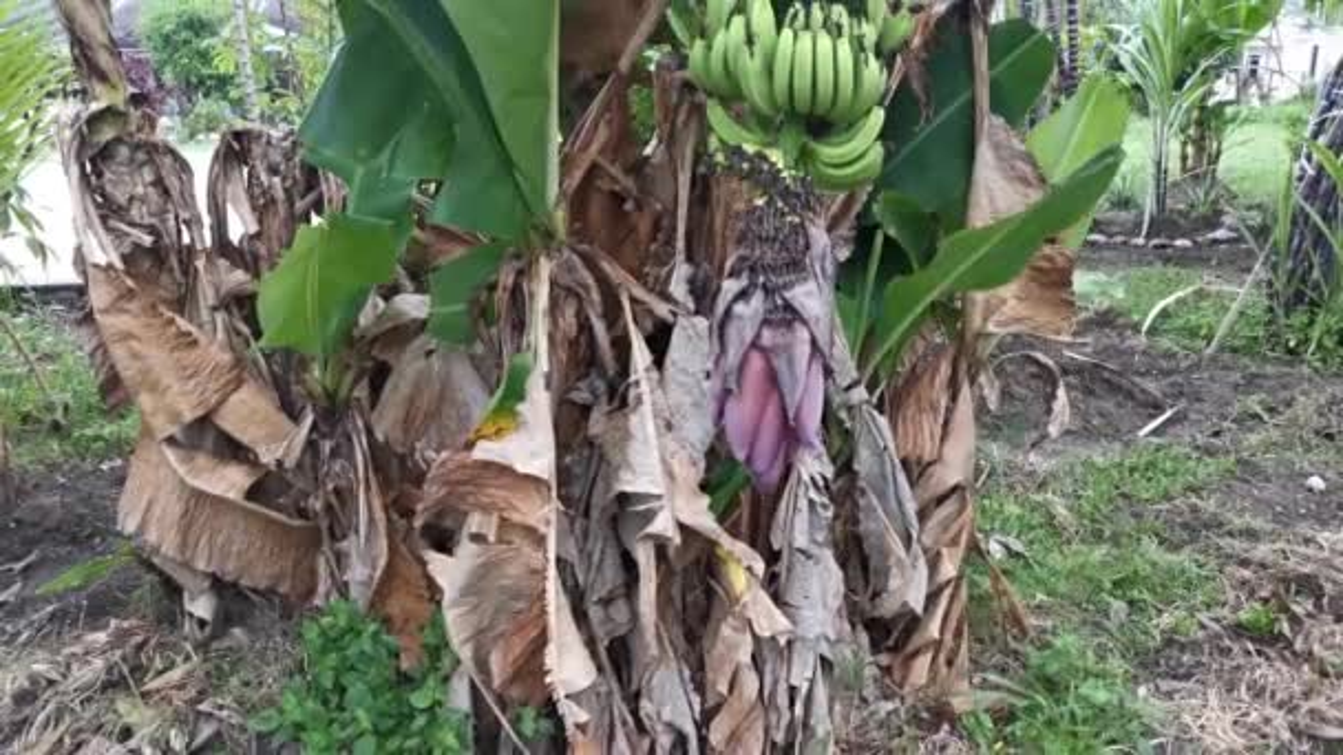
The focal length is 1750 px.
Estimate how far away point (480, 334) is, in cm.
292.1
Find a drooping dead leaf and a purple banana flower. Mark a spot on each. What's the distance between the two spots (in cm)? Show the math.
Drooping dead leaf: pixel (515, 548), depth ≈ 256.8 cm
Purple banana flower: pixel (774, 341), depth ≈ 252.5 cm
Difference in the image plane ≈ 48.5 cm
Depth difference = 256.8 - 252.5 = 4.3 cm
Straight-line distance = √(difference in the image plane² + depth difference²) = √(48.5² + 4.3²) = 48.7 cm
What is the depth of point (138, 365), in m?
2.97
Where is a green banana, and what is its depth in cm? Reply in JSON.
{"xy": [822, 73], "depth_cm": 249.6}
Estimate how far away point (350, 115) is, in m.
2.75
